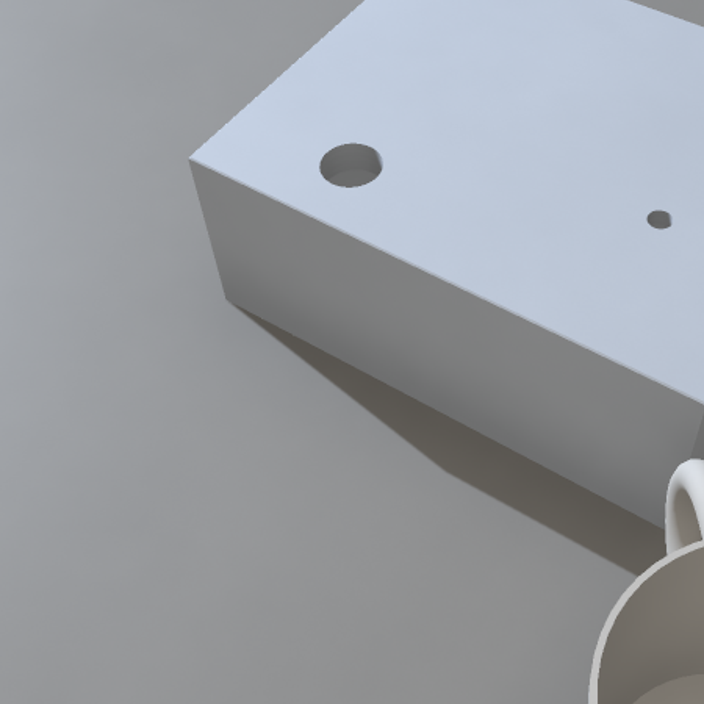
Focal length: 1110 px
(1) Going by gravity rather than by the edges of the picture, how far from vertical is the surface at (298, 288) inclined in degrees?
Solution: 0
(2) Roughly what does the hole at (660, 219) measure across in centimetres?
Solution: 0.8
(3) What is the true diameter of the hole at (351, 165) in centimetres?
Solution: 2.0
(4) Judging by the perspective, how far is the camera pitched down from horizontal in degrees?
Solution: 52
